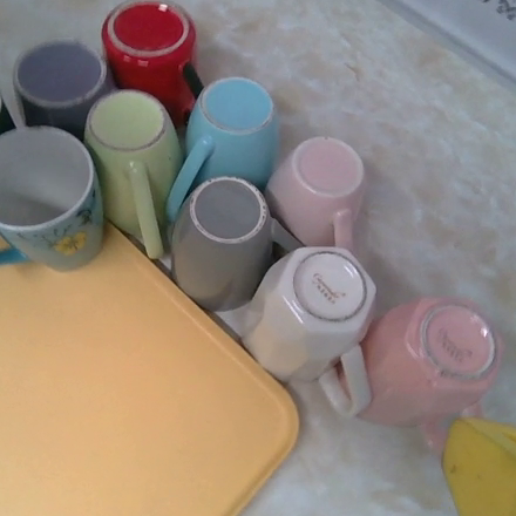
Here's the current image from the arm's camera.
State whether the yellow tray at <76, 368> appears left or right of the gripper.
left
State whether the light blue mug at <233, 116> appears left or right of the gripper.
right
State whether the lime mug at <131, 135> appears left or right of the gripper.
left
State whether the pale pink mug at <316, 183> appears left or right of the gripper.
right
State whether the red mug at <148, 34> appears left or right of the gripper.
left
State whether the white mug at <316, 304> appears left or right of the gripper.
right
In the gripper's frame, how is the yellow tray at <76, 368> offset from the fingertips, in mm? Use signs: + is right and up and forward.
(-108, -153, 219)
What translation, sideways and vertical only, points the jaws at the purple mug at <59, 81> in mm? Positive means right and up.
(-124, 47)
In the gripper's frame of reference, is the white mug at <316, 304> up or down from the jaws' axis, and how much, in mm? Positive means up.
-69
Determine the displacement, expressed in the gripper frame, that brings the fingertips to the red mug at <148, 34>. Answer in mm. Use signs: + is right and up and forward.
(-57, 81, 371)
